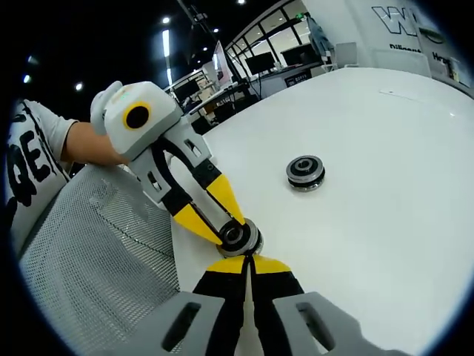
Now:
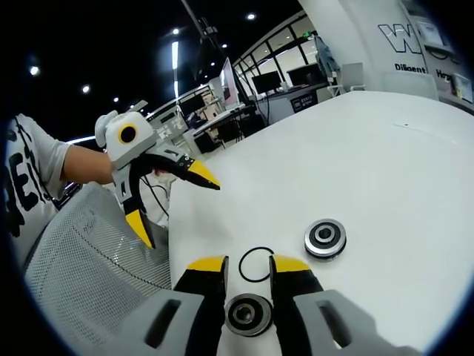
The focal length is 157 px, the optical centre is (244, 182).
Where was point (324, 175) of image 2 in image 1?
[307, 130]
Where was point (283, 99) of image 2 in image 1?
[277, 79]
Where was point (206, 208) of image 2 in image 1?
hidden
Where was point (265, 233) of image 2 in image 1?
[254, 177]
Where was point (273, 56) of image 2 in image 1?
[266, 38]
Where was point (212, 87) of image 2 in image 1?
[205, 71]
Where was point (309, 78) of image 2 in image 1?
[303, 57]
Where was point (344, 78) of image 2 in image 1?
[337, 57]
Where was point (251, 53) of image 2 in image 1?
[243, 35]
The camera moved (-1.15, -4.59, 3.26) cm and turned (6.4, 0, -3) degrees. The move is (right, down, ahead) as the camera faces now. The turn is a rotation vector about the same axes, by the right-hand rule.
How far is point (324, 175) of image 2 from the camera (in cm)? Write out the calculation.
Same point in image 1: (307, 130)
Lens distortion: too large to triangulate
Estimated depth ~ 22.8 cm
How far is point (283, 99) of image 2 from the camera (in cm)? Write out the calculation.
Same point in image 1: (277, 79)
Lens distortion: too large to triangulate
Estimated depth ~ 184.7 cm
